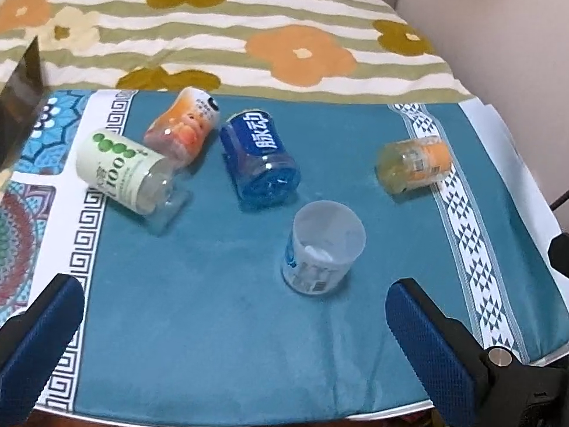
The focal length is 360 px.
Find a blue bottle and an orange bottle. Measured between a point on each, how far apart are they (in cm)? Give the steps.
Blue bottle: pixel (259, 163), depth: about 33.9 cm
Orange bottle: pixel (181, 125), depth: about 36.4 cm
Difference in the image plane: about 8.8 cm
Depth difference = 36.4 - 33.9 = 2.5 cm
Distance = sqrt(difference in the image plane^2 + depth difference^2) = sqrt(8.8^2 + 2.5^2) = 9.1 cm
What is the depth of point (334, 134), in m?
0.456
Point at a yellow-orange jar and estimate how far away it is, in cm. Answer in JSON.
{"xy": [414, 166], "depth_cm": 36.3}
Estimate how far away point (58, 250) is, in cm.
32.4
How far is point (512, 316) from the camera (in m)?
0.303
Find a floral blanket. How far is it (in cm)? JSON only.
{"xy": [297, 52], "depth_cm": 88.6}
